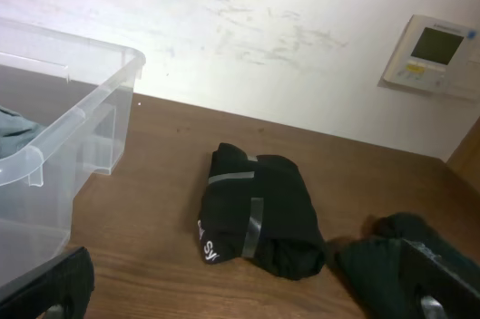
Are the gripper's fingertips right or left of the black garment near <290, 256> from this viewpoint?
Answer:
Left.
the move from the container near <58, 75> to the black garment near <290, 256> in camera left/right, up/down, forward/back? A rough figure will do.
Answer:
Right by 28 cm, down by 20 cm, back by 10 cm.
